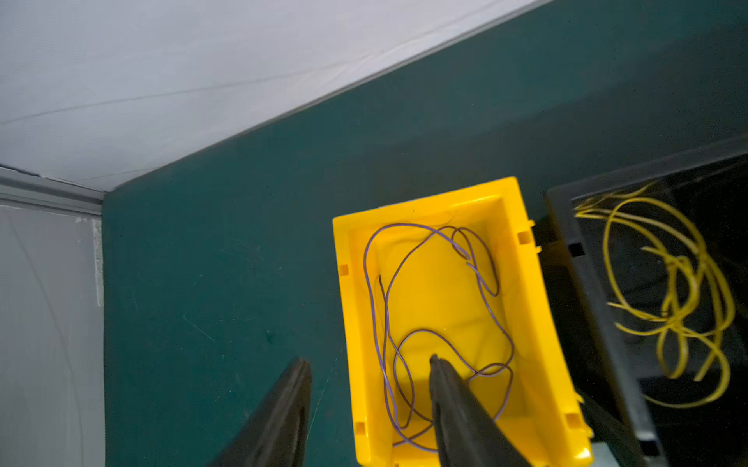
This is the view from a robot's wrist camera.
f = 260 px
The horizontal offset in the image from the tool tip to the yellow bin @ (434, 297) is 2.2 inches right.
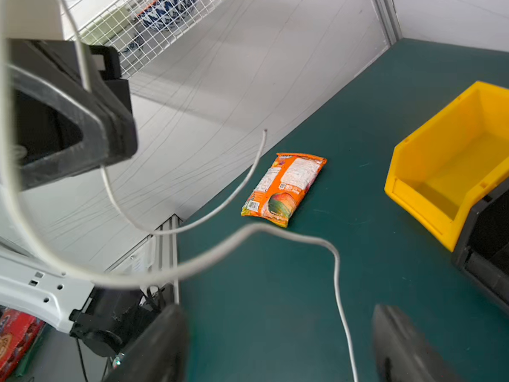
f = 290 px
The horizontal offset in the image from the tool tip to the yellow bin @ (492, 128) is 11.6 inches right.
